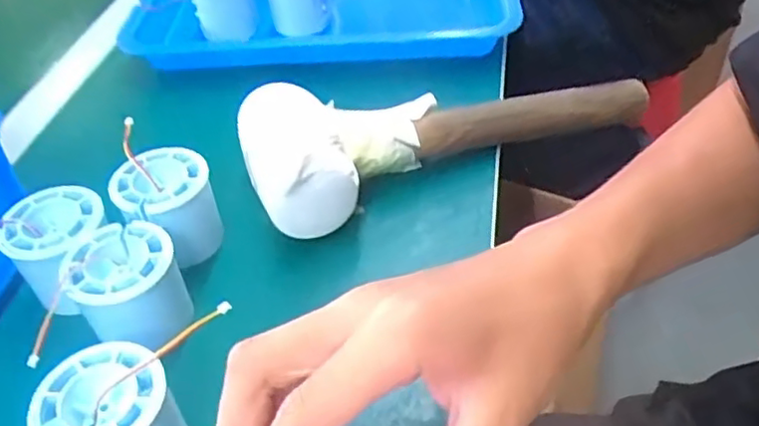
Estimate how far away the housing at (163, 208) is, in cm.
39.1
